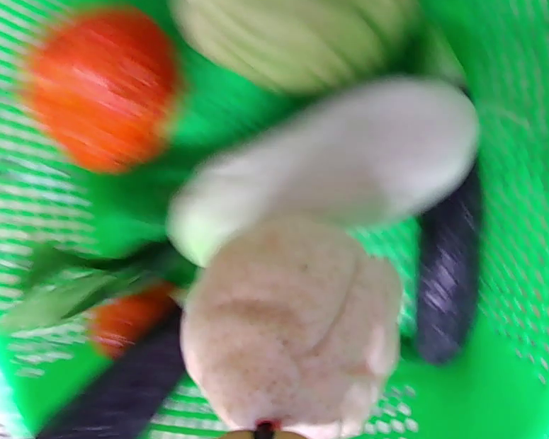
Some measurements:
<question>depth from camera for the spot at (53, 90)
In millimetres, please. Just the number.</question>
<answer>180</answer>
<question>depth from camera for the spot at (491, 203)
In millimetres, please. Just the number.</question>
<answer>198</answer>
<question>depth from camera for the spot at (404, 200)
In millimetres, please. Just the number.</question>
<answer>174</answer>
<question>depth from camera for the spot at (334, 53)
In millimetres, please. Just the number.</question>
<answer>153</answer>
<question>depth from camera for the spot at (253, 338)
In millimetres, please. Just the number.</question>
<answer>110</answer>
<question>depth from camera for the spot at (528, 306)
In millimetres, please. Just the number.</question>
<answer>169</answer>
